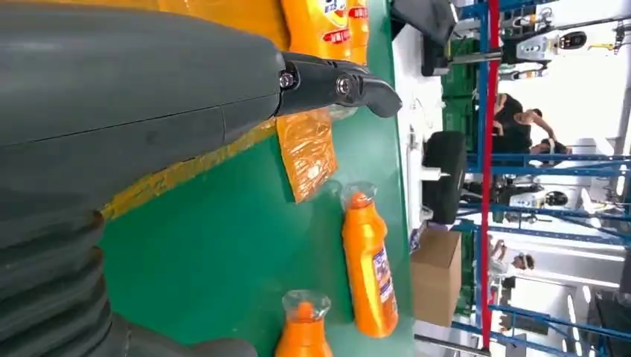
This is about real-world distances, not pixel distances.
The Euclidean distance from the point at (356, 53) to the point at (222, 334) measures 373 millimetres.
Along the camera's viewing axis, the point at (338, 42) is 384 millimetres out.
The camera's distance to the point at (114, 289) comes out to 242 millimetres.
The distance of the point at (389, 74) from the point at (114, 289) is about 662 millimetres.
Given the point at (389, 74) and the point at (222, 334), the farther one from the lens is the point at (389, 74).
The point at (356, 53) appears at a camera distance of 419 millimetres.
